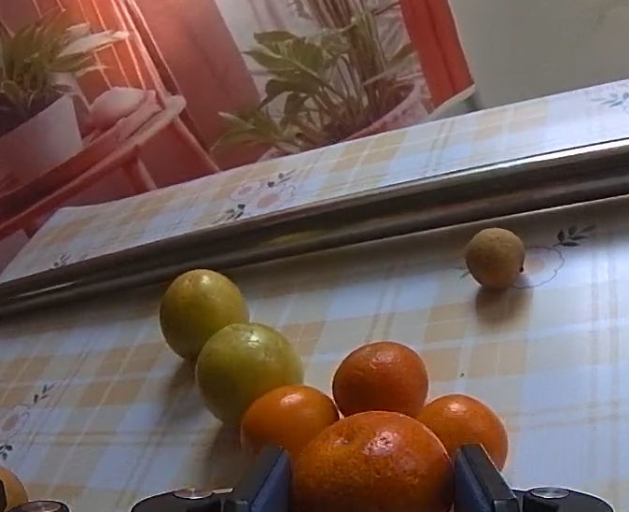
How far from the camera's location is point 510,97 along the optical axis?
4.602 ft

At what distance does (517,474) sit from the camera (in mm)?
228

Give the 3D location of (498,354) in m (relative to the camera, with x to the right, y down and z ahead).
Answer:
(0.076, 0.040, 0.279)

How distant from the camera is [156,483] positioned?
0.306 metres

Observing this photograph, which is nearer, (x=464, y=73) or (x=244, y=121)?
(x=244, y=121)

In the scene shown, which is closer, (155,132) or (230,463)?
(230,463)

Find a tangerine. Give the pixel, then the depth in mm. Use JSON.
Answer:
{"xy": [370, 481], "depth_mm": 126}

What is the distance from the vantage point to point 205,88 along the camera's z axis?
104.5 centimetres

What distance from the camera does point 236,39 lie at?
103.6 centimetres

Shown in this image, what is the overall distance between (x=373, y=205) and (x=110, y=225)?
31.4cm

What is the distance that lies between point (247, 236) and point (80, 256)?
225 millimetres

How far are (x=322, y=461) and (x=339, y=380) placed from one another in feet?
0.450

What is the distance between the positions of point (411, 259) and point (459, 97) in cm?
93.7

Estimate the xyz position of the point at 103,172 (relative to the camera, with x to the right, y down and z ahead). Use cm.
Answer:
(-31.5, -12.6, 100.4)

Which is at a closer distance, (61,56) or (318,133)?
(61,56)

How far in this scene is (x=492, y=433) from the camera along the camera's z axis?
0.217 meters

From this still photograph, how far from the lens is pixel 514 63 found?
4.467 ft

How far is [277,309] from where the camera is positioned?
37.7 cm
